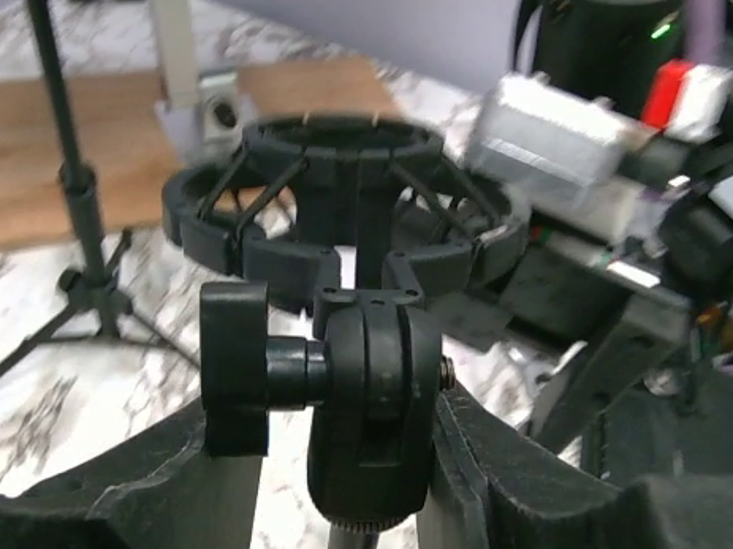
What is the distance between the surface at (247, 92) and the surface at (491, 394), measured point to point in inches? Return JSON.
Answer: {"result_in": 16.6}
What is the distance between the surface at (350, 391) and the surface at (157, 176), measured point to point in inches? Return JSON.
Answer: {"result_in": 20.7}
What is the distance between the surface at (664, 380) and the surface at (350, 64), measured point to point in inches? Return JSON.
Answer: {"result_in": 20.0}
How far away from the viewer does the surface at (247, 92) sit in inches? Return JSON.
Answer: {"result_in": 27.2}
